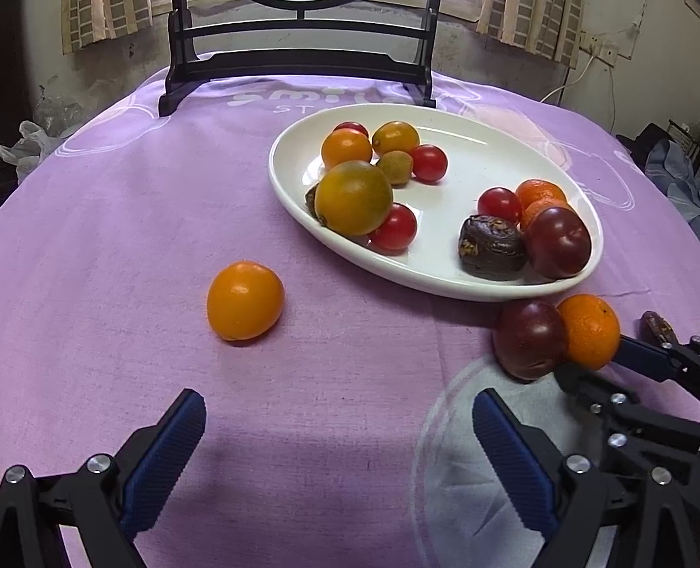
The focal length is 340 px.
Give the depth of the tablecloth @ (x=67, y=322) relative to the camera. Measure in millimeters. No need to be exact. Use a full sentence.
Looking through the camera, the tablecloth @ (x=67, y=322) is about 147 millimeters away.
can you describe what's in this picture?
a robot gripper reaches over a purple cloth with a white plate of small colorful fruits, a few more fruits lying outside the plate, and a black stand behind it.
Estimate the distance that separates the plate @ (x=454, y=281) and the tablecloth @ (x=67, y=322). Measure in millimeters. No need to be exact. Use a full sentence.
The plate @ (x=454, y=281) and the tablecloth @ (x=67, y=322) sit about 213 millimeters from each other.
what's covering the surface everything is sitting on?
it's covered with a purple cloth that has some pale printed designs on it.
What distance separates the point at (x=199, y=183) from the camera? Measure in millimeters. No need to be exact. Use a full sentence.
The camera sees the point at (x=199, y=183) at a depth of 239 millimeters.
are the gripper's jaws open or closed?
wide open
